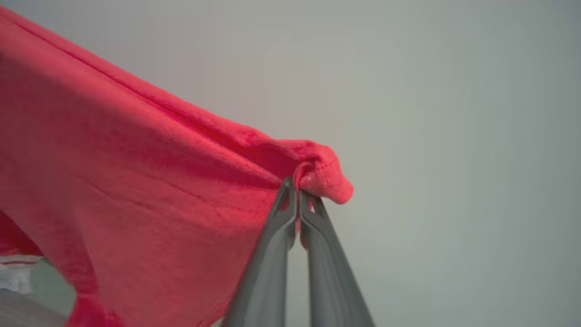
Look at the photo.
the point at (304, 75) depth estimate (centimeters)	19
the point at (395, 43) depth estimate (centimeters)	16
the point at (381, 303) depth estimate (centimeters)	36
the point at (375, 173) depth estimate (centimeters)	21
the point at (248, 35) depth estimate (centimeters)	18
the point at (286, 32) depth estimate (centimeters)	18
the point at (488, 198) depth value (centimeters)	19
spatial distance the point at (375, 173) to the point at (488, 198) (centimeters)	10
